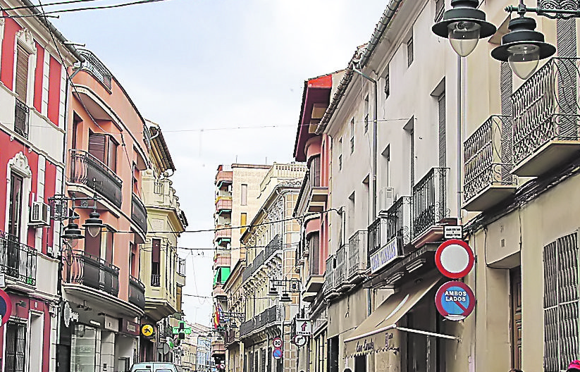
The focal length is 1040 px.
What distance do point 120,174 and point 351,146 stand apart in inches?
591

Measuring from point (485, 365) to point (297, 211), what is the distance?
3725 centimetres

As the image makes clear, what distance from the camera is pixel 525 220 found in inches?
586

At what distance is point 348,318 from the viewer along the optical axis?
32.5m

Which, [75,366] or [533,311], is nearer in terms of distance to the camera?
[533,311]

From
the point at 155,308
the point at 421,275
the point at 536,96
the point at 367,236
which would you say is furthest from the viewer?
the point at 155,308

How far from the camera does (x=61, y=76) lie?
114ft

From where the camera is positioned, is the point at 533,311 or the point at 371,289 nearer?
the point at 533,311

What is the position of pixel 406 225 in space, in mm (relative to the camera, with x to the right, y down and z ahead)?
(2471, 856, 22151)

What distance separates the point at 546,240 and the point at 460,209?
4.53m

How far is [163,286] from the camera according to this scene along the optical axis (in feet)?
191

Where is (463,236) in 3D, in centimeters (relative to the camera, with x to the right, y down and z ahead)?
(303, 89, 1820)

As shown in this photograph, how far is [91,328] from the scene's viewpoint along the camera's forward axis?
135ft

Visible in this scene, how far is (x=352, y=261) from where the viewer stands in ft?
97.9

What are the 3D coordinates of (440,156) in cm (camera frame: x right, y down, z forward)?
(291, -55, 2018)

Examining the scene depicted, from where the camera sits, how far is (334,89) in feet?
116

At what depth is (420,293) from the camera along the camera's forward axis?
19.6 m

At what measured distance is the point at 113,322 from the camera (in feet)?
150

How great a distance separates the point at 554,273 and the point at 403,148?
1058cm

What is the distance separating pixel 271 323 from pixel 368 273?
1828 inches

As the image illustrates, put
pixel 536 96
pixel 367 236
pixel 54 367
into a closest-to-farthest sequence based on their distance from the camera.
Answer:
pixel 536 96, pixel 367 236, pixel 54 367

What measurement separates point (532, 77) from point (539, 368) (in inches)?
153

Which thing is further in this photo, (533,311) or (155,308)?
(155,308)
